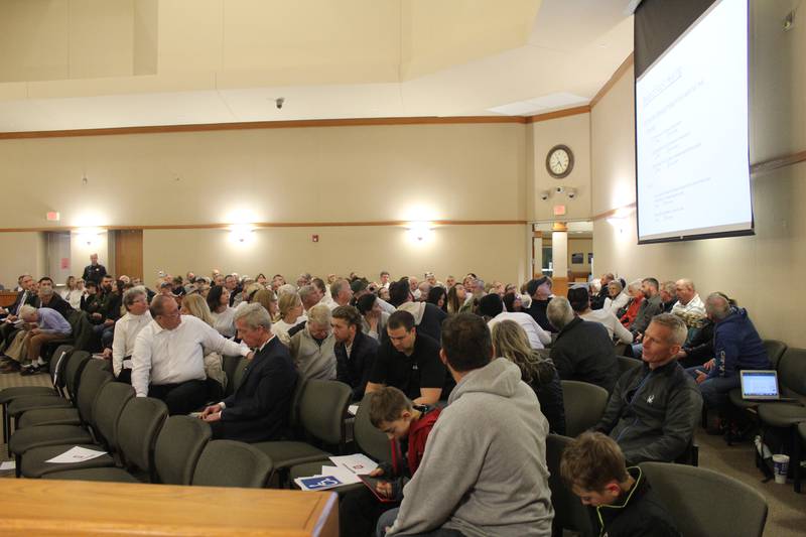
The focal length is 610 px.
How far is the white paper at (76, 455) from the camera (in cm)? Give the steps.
Opposite edges: (47, 460), (106, 454)
Real size ≈ 35.0 cm
Apparent size = √((106 - 47)² + (460 - 454)²) = 59 px
Depth = focal length · real size / apparent size = 610 · 35.0 / 59 = 361.9 cm
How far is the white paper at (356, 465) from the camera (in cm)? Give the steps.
Opposite edges: (330, 457), (370, 473)
Real size ≈ 22.3 cm
Apparent size = √((370 - 330)² + (473 - 457)²) = 43 px
Depth = focal length · real size / apparent size = 610 · 22.3 / 43 = 316.3 cm
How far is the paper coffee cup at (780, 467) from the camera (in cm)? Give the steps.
Opposite edges: (780, 454), (778, 484)
Real size ≈ 20.2 cm
Apparent size = √((780 - 778)² + (484 - 454)²) = 30 px
Depth = focal length · real size / apparent size = 610 · 20.2 / 30 = 410.7 cm
